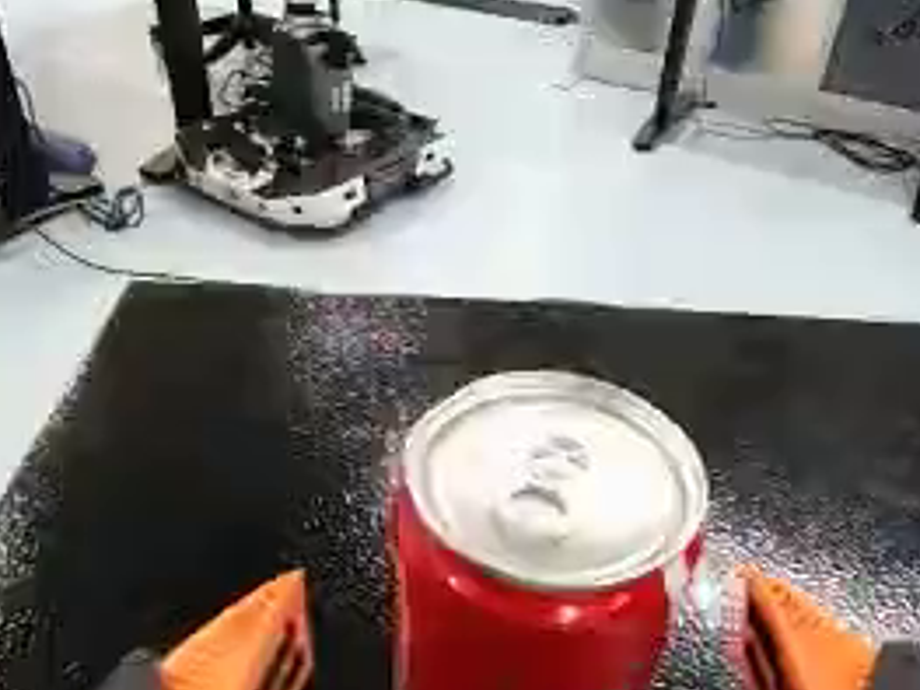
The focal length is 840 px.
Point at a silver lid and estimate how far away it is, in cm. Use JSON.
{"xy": [547, 478], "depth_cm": 15.7}
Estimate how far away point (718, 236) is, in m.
2.266
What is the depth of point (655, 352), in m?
0.372
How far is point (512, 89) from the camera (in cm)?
301.1
